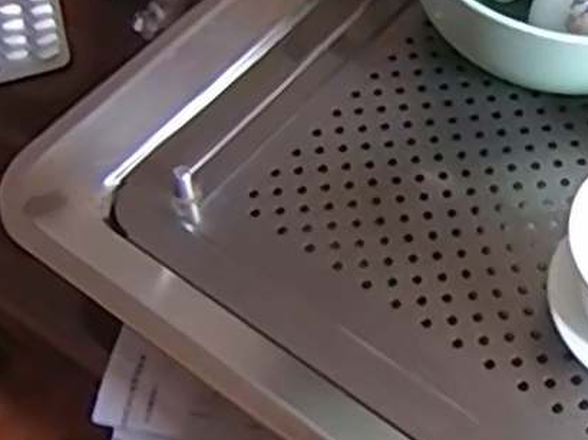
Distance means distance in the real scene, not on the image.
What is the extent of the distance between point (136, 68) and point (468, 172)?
17.7 centimetres

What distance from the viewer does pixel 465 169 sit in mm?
448

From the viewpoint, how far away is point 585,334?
36.8 centimetres

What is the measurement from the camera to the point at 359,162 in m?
0.454

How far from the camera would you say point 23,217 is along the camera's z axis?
1.382 feet

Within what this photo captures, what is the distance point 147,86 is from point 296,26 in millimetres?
93

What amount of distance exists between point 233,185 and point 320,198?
50 mm

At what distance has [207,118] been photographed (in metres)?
0.487

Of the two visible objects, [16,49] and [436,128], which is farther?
[16,49]

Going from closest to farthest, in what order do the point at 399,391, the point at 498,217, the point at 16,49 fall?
the point at 399,391
the point at 498,217
the point at 16,49

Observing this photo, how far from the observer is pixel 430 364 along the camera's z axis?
389 millimetres

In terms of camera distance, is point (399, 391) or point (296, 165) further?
point (296, 165)

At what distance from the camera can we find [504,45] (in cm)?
43.4

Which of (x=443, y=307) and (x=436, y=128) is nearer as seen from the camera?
(x=443, y=307)

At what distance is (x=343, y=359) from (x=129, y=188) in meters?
0.141

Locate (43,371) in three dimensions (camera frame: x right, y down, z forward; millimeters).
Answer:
(-282, 173, 1058)

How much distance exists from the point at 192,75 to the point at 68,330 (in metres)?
0.200

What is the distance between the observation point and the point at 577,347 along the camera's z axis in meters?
0.369

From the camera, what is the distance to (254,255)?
1.421 feet

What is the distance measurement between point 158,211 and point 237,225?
0.040 metres

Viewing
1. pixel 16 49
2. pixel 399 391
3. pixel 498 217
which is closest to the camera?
pixel 399 391

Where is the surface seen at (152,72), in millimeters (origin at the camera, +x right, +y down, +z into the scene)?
(-71, -75, 477)

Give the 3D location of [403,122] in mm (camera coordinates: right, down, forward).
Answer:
(56, -50, 466)
